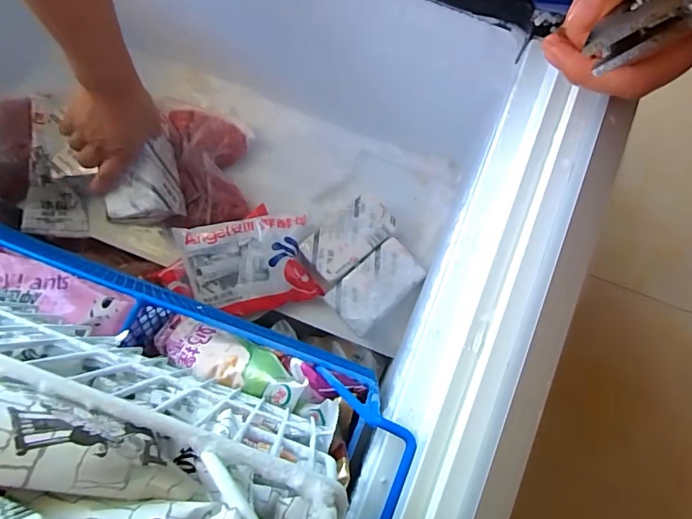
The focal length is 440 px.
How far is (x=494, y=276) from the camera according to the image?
244 mm

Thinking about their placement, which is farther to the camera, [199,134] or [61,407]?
[199,134]

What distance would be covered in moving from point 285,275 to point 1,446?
419 millimetres

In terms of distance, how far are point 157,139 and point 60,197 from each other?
0.173m

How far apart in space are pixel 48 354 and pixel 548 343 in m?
0.268

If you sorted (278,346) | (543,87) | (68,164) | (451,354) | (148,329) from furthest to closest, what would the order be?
1. (68,164)
2. (148,329)
3. (278,346)
4. (543,87)
5. (451,354)

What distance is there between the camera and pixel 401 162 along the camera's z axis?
0.631 metres

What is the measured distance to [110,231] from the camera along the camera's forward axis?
0.668 meters

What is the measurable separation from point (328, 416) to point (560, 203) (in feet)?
0.764

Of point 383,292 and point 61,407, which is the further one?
point 383,292

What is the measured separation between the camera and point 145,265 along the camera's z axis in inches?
25.88

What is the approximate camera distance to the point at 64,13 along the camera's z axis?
1.205 ft

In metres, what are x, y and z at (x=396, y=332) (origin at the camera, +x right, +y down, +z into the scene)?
(0.068, 0.095, 0.575)

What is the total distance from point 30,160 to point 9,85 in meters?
0.103

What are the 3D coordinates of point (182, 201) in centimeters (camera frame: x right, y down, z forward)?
(-21.4, -7.7, 61.0)

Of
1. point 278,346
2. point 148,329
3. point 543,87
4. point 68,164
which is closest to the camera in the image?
point 543,87

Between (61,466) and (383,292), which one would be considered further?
(383,292)

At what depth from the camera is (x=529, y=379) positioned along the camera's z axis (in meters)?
0.208

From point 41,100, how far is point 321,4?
44.9cm

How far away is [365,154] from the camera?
64.3 centimetres

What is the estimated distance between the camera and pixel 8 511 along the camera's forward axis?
0.529 feet

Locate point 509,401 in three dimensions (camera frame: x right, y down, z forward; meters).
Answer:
(0.081, 0.070, 0.210)

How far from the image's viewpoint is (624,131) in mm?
228
